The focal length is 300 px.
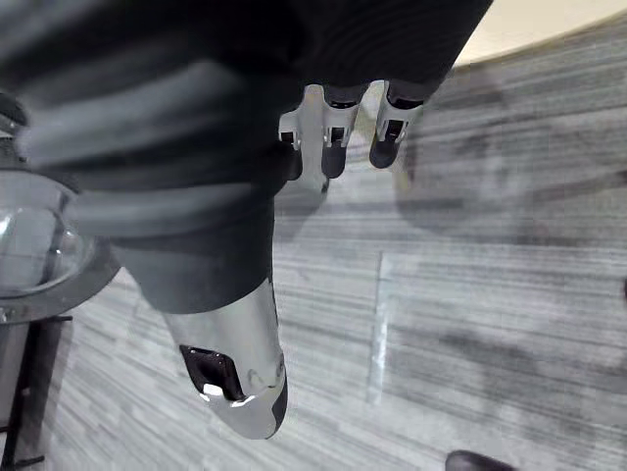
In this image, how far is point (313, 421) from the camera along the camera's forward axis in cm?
69.5

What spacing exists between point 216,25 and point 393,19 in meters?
0.040

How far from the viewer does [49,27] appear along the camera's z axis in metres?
0.041

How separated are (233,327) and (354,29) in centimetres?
7.2

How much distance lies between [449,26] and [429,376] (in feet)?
2.090

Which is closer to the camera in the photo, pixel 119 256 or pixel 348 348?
pixel 119 256

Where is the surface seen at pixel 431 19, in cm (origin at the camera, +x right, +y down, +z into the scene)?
(2.7, -4.9, 6.3)

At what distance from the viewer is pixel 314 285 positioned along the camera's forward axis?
2.420 feet

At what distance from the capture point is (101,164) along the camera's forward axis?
4.9cm

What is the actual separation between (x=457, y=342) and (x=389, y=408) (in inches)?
7.71

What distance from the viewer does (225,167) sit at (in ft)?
0.171

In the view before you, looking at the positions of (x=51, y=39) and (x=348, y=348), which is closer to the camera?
(x=51, y=39)

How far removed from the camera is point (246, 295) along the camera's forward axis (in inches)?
2.83

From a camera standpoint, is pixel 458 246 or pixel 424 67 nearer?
pixel 424 67

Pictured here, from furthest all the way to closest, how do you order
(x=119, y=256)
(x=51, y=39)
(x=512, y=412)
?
(x=512, y=412) > (x=119, y=256) > (x=51, y=39)

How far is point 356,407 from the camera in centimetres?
65.0

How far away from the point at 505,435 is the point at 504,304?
0.745 feet

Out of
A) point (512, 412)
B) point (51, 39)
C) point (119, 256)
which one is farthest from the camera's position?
point (512, 412)

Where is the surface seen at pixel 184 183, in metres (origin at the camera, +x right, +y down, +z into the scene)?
(-0.022, -0.011, 0.053)

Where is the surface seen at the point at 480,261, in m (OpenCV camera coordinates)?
(0.334, 0.028, 0.567)

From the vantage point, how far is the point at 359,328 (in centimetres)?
66.8

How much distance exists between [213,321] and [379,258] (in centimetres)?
61.9

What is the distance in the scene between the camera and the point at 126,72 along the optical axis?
0.042 metres
